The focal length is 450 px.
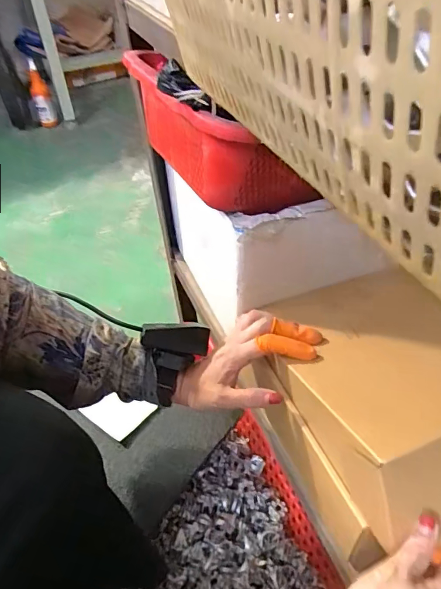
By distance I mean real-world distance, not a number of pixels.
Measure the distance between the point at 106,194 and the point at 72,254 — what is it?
244 mm

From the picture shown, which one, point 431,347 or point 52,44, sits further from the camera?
point 52,44

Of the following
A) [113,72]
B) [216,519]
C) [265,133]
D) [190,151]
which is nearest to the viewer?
[265,133]

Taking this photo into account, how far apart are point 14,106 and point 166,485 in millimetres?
1681

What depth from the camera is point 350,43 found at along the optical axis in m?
0.097

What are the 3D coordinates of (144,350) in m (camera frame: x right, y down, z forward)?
(-0.079, 0.058, 0.467)

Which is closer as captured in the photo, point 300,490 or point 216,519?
point 300,490

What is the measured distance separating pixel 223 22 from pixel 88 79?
213.1cm

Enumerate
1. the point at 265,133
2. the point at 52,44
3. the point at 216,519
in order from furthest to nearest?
the point at 52,44, the point at 216,519, the point at 265,133

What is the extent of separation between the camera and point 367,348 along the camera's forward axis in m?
0.440

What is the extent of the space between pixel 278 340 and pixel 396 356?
0.361ft

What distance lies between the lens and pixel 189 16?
0.629ft

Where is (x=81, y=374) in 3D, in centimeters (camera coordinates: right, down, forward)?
(-13.6, 7.8, 43.9)

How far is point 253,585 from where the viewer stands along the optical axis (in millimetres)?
495

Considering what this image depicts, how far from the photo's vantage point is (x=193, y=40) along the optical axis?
202 millimetres

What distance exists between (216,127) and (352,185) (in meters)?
0.279

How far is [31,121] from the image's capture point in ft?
5.630

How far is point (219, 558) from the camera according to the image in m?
0.507

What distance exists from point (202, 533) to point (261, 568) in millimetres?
77

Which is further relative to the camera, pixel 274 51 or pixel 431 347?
pixel 431 347

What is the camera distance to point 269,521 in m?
0.563

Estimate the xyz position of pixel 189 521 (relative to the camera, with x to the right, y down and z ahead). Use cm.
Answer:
(-3.6, 26.4, 52.3)

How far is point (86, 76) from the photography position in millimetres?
1997
